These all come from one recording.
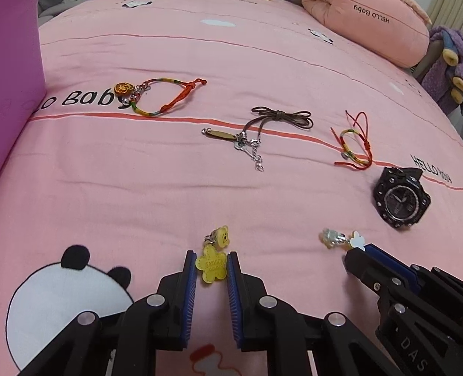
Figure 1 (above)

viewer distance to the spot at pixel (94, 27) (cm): 31.5
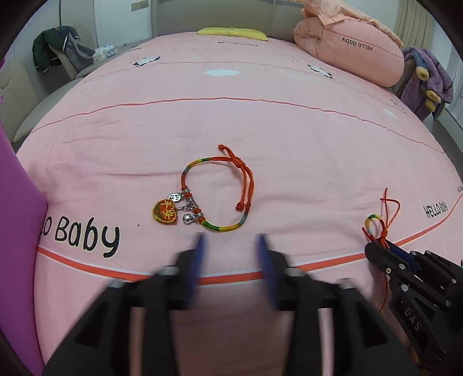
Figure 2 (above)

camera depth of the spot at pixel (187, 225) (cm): 12.4
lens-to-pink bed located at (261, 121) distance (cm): 21.1
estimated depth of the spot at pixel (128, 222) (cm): 11.9
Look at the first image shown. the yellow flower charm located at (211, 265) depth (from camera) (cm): 12.1
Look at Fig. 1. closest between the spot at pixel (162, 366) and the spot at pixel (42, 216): spot at pixel (162, 366)
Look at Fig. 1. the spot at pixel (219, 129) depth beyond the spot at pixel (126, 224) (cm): 6.6
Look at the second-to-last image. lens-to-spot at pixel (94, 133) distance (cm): 16.0
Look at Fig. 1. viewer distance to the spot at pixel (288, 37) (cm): 45.4
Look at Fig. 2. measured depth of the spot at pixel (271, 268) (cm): 8.8
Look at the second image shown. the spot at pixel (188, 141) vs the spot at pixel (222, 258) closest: spot at pixel (222, 258)
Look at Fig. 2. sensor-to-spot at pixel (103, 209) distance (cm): 12.2
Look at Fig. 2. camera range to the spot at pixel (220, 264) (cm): 11.1
